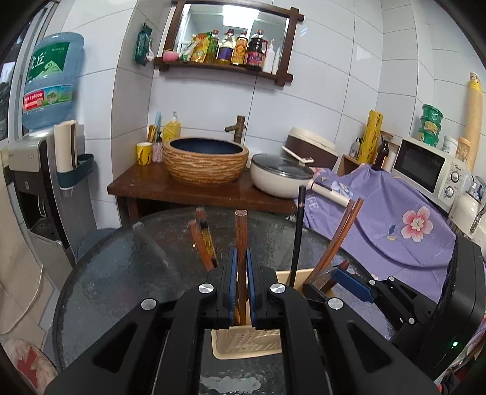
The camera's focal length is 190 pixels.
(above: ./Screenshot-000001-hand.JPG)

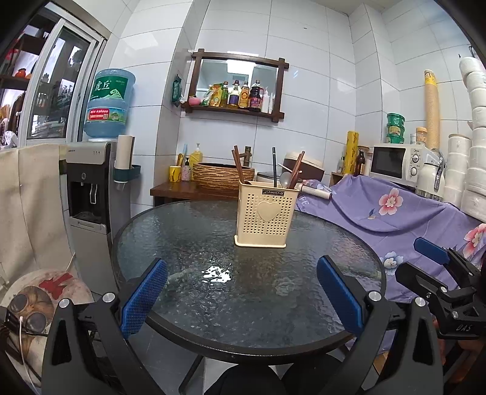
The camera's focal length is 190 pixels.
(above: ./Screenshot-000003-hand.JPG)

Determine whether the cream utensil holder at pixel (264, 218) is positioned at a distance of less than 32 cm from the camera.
Nope.
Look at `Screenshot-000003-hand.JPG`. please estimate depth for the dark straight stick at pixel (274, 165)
About 49.8 cm.
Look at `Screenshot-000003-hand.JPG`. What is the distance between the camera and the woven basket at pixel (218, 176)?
About 98.6 cm.
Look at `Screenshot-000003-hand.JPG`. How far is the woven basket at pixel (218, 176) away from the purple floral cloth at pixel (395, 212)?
About 95.2 cm.
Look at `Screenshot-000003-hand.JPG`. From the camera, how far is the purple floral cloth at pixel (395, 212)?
About 70.1 cm.
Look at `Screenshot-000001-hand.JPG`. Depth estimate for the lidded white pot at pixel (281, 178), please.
About 69.6 cm.
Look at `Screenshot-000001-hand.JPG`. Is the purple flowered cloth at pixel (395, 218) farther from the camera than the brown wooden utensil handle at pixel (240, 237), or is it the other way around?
The purple flowered cloth.
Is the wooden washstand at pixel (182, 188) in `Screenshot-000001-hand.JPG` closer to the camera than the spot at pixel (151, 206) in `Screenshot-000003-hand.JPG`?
Yep.
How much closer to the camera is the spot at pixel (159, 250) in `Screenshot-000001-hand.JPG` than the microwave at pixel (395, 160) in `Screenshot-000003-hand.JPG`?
42.3 cm.
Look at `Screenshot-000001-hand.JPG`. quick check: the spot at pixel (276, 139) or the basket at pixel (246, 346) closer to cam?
The basket at pixel (246, 346).
